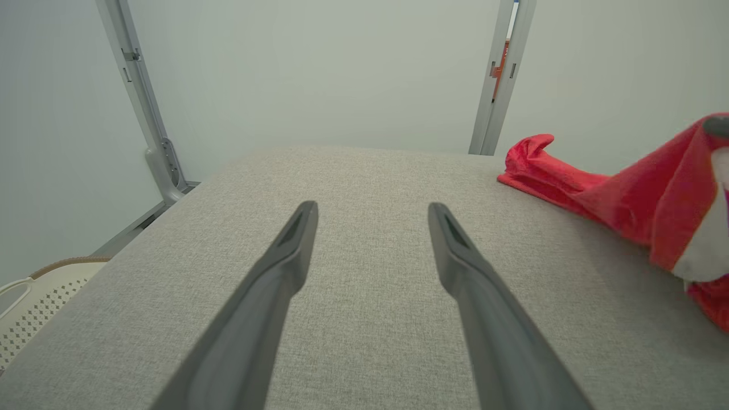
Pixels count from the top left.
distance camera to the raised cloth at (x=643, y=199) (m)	0.264
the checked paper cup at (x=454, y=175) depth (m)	not in view
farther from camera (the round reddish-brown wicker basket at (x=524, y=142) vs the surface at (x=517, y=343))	round reddish-brown wicker basket not found
